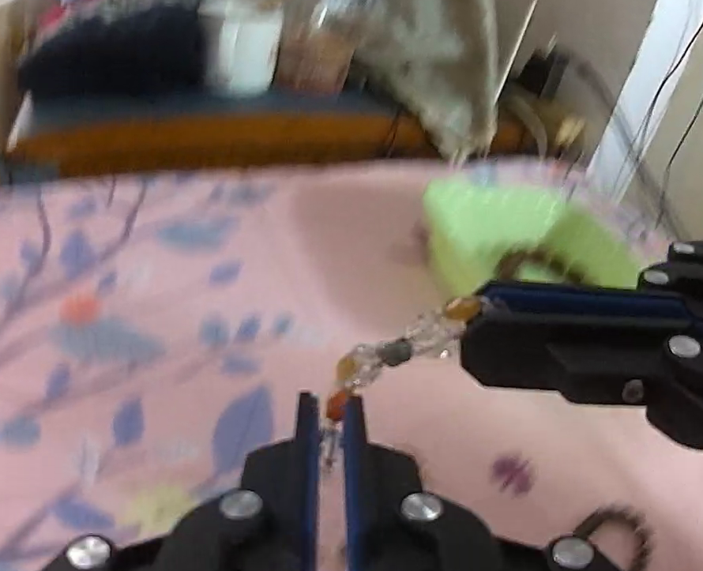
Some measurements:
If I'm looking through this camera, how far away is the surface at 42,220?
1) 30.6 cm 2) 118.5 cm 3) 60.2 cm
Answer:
1
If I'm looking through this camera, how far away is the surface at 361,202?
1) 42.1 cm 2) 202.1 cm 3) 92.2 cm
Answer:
1
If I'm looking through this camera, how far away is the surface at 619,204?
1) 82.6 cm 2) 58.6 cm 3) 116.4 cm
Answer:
2
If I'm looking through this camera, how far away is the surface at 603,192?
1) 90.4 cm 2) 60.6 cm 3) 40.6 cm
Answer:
2
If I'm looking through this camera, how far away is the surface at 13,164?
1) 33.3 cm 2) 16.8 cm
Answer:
1
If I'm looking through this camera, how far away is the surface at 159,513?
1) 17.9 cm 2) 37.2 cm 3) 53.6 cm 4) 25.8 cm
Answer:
1
